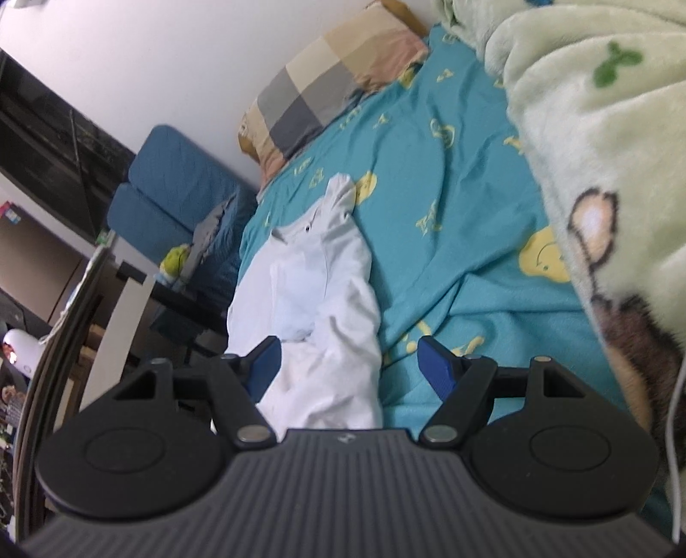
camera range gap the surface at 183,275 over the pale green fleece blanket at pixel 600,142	42 in.
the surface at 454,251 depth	13 in.
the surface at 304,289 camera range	18 in.
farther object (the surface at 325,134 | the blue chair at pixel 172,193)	The blue chair at pixel 172,193.
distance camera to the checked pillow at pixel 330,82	34 in.
